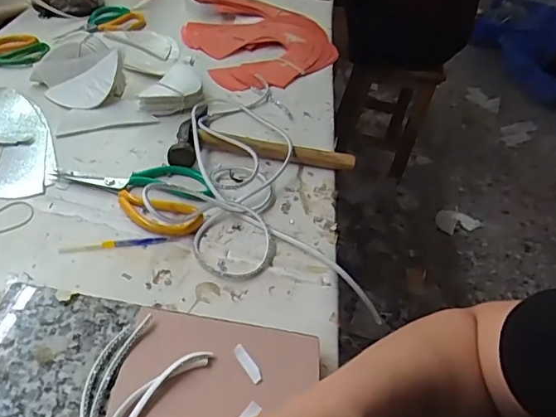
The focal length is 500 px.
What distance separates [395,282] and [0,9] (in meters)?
1.271

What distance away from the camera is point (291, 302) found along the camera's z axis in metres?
0.504

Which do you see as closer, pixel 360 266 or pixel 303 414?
pixel 303 414

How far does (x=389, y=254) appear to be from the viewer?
1681 mm

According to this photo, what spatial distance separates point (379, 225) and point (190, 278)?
1359 millimetres

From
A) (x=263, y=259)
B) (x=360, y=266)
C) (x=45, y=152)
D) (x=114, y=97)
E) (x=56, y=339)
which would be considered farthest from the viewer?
(x=360, y=266)

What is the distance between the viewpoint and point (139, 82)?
78.2 centimetres

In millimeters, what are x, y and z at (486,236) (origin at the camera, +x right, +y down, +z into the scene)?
(723, 98, 1867)

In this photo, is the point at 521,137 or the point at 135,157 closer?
the point at 135,157

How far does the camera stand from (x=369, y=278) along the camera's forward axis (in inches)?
61.14

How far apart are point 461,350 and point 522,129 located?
2.538m

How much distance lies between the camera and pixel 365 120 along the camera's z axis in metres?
2.271

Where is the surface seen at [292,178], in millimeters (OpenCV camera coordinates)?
(18, -39, 655)

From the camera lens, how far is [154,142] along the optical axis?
0.664 meters

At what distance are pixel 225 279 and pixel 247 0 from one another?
777 mm

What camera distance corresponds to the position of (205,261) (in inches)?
20.42

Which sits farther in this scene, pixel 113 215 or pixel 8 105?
pixel 8 105

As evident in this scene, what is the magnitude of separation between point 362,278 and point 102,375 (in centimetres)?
124.4

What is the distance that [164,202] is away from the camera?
566 millimetres

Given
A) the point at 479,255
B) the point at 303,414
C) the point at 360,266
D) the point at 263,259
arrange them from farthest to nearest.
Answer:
1. the point at 479,255
2. the point at 360,266
3. the point at 263,259
4. the point at 303,414

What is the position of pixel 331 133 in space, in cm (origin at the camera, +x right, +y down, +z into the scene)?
(7.6, -11.2, 75.3)

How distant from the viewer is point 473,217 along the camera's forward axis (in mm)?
1937

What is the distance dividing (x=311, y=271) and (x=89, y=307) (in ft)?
0.759
